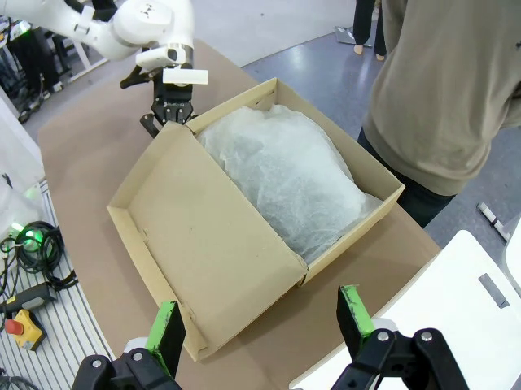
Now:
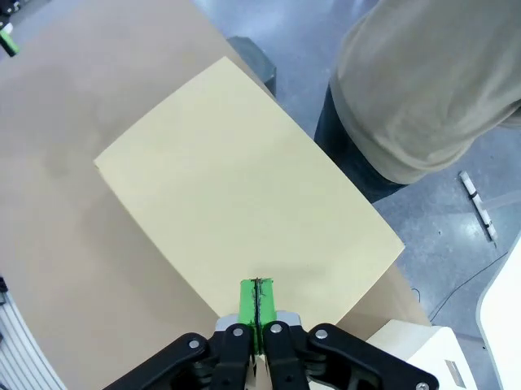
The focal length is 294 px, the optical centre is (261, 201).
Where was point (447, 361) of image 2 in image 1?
[481, 279]
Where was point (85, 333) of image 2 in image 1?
[146, 293]
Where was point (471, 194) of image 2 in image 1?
[492, 221]
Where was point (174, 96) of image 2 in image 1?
[235, 99]
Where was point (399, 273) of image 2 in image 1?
[420, 228]
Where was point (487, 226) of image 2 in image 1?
hidden
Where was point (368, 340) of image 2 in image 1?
[406, 284]
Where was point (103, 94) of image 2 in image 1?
hidden
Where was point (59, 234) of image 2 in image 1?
[132, 213]
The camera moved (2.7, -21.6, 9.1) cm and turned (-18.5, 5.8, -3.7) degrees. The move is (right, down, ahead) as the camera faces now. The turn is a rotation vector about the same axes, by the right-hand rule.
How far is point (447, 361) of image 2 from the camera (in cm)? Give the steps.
Match in image 1: (481, 279)
Lens distortion: too large to triangulate
Depth: about 32.2 cm
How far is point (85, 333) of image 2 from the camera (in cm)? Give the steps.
Match in image 1: (146, 293)
Lens distortion: too large to triangulate
Depth: about 37.5 cm
